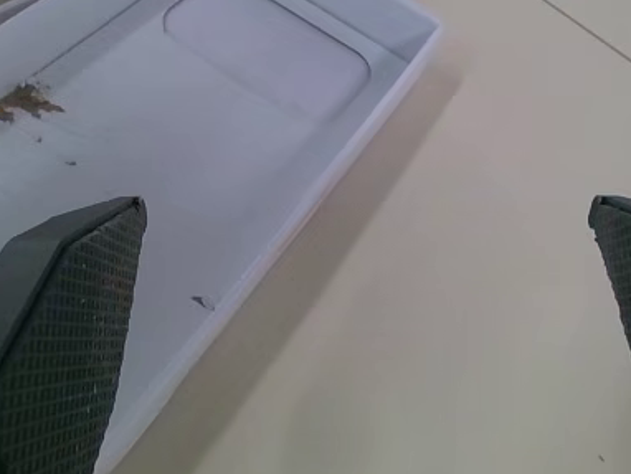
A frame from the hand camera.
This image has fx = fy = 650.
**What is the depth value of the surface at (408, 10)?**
around 227 millimeters

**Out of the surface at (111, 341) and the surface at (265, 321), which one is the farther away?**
the surface at (265, 321)

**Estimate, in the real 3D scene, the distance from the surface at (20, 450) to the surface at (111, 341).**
around 26 millimeters

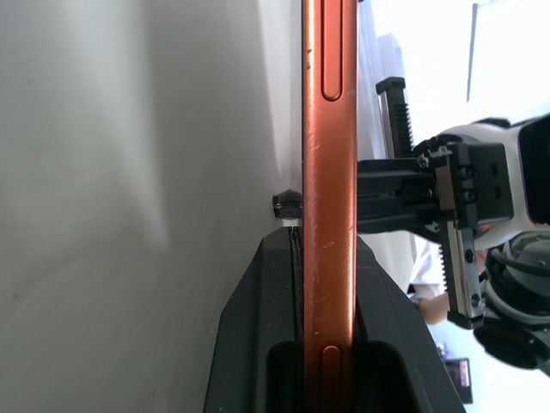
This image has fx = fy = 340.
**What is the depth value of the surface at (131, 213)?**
around 74 millimeters

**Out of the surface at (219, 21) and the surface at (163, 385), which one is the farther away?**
the surface at (219, 21)

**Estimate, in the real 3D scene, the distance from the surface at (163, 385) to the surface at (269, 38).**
around 134 millimeters

